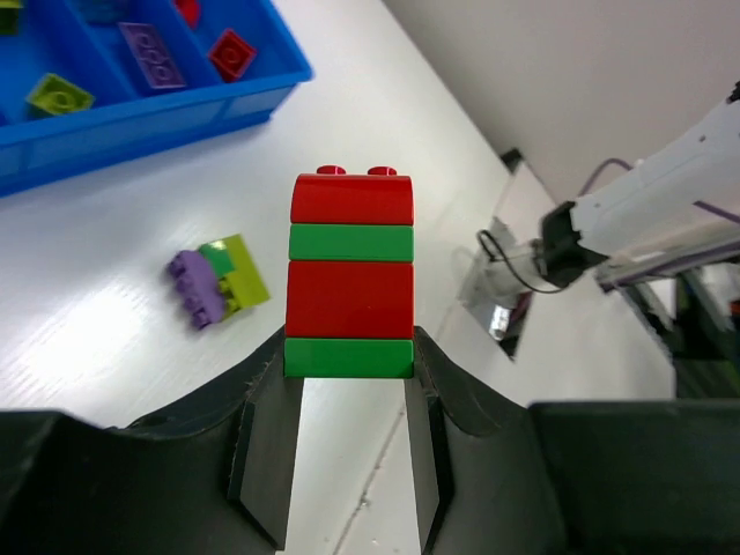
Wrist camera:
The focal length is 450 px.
After the long green brick at (309, 357) and the purple lego at (197, 278) trade places, the purple lego at (197, 278) ends up on which side of where it started in the image, left or right?
a) right
b) left
a) right

Which direction, left or right, would the long green brick at (309, 357) need to go to end up on the other side of the purple lego at (197, 278) as seen by the camera?
a) right
b) left
b) left

If the long green brick at (309, 357) gets picked up only if it is not farther from the camera than the purple lego at (197, 278), does the long green brick at (309, 357) get picked up?
a) yes
b) no
a) yes

